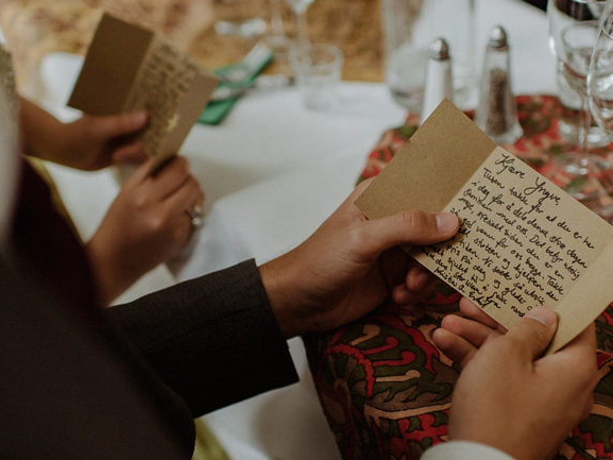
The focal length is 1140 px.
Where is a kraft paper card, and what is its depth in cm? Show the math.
Pixel: (506, 227)
Edges: (395, 155), (612, 300)
Apparent span = sqrt((612 - 395)**2 + (300 - 155)**2) = 261 px
Real span ~ 18.0 cm
Distance from the camera = focal length * real span / apparent span = 1140 * 18.0 / 261 = 78.6 cm
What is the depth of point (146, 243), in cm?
105.6
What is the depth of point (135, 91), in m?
1.104
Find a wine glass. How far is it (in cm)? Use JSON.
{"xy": [575, 56], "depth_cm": 97.6}
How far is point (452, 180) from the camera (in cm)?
81.0
